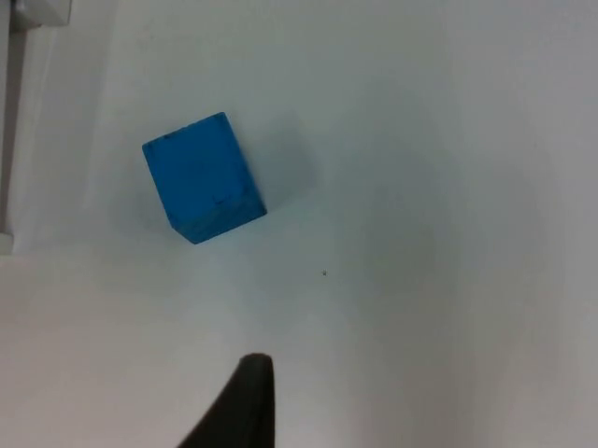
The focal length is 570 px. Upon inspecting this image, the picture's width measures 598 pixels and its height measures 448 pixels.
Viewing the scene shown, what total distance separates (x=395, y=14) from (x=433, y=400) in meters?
0.242

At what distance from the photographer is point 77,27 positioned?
15.30 inches

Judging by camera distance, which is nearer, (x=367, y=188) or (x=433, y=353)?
(x=433, y=353)

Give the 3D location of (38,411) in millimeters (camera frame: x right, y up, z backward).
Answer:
(-148, -98, -329)

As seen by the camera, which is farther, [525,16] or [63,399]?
[525,16]

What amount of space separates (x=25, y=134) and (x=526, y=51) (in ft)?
1.058

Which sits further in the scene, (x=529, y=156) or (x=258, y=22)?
(x=258, y=22)

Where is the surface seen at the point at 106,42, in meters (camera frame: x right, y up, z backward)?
(-0.128, 0.133, -0.384)

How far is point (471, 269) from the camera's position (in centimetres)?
32.8

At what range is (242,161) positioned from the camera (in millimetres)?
303

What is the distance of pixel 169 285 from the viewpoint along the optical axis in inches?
13.42

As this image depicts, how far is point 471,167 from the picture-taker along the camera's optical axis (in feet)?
1.126

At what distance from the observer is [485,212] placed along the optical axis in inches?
13.22

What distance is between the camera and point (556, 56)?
0.356 meters

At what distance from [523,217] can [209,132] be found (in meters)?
0.186

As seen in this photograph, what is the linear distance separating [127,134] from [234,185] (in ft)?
0.355

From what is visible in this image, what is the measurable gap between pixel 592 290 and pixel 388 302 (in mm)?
113

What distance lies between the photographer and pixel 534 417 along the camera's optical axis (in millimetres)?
307

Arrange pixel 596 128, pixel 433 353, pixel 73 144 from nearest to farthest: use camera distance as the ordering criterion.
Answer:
1. pixel 433 353
2. pixel 596 128
3. pixel 73 144

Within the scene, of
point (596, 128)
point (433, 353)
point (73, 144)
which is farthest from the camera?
point (73, 144)

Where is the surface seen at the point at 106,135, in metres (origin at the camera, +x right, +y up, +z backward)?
(-0.122, 0.067, -0.368)

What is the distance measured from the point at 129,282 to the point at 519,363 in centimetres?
22.8

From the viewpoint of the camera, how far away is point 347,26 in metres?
0.373
